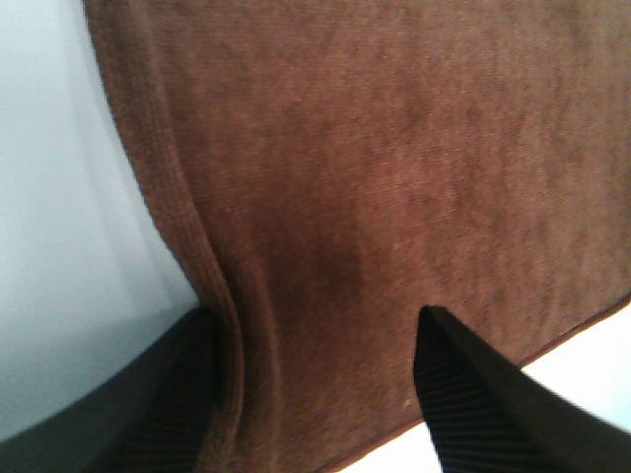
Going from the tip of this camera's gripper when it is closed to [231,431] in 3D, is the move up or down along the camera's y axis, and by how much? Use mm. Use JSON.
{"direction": "down", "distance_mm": 24}

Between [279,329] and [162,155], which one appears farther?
[279,329]

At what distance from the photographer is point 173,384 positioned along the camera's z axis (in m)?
0.089

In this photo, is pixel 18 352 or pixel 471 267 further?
pixel 471 267

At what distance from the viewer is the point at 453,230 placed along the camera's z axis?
180mm

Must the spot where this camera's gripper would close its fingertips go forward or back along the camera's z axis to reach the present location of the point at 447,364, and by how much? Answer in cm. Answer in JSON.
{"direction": "back", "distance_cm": 2.2}

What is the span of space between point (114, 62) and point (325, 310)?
87 millimetres

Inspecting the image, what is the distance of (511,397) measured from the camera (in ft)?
0.259

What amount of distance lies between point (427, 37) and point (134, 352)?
0.131 metres

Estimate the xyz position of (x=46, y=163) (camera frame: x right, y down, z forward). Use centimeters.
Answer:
(-5.4, -1.0, 9.9)

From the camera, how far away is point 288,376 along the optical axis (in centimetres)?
13.9

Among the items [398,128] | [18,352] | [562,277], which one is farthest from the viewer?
[562,277]

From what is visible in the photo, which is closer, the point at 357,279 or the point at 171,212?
the point at 171,212

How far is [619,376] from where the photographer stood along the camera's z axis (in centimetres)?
28.6

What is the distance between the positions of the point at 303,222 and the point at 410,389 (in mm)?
77

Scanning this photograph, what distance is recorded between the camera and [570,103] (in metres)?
0.224

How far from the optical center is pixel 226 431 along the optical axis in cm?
12.6

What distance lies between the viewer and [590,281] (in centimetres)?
25.0

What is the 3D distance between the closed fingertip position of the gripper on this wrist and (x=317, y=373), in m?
0.029

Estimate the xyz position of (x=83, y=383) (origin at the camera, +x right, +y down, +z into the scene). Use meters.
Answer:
(-0.050, 0.036, 0.106)

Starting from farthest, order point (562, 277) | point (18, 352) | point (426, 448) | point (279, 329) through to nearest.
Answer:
1. point (562, 277)
2. point (426, 448)
3. point (279, 329)
4. point (18, 352)

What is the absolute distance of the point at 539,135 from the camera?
0.211 meters

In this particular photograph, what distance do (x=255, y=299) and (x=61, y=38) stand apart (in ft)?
0.245

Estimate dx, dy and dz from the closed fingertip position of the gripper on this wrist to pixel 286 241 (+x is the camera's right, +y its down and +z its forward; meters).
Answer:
(-0.008, -0.024, 0.014)

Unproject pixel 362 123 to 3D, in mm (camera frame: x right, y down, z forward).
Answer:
(15, -28, 149)

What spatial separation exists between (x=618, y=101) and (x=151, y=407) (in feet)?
0.882
